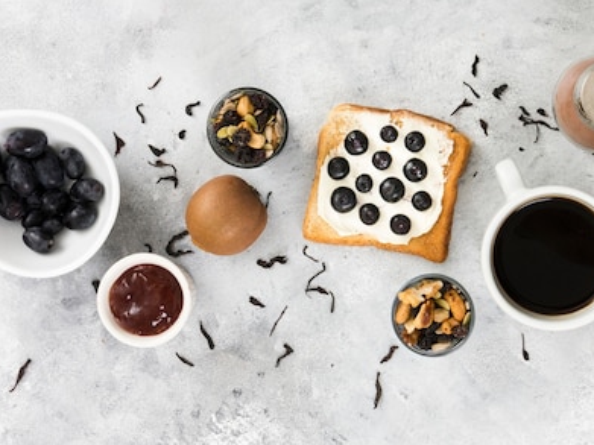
**Question:** Quick one: depth of the slice of toast near (x=386, y=181), in cm?
**Answer:** ~86.8 cm

**Question:** The white coffee cup near (x=527, y=199) is how far from the camera, in cm?
**Answer:** ~82.3 cm

**Question:** Tell me if point (x=403, y=84) is beyond 40 cm from the camera. Answer yes or no.
**Answer:** yes

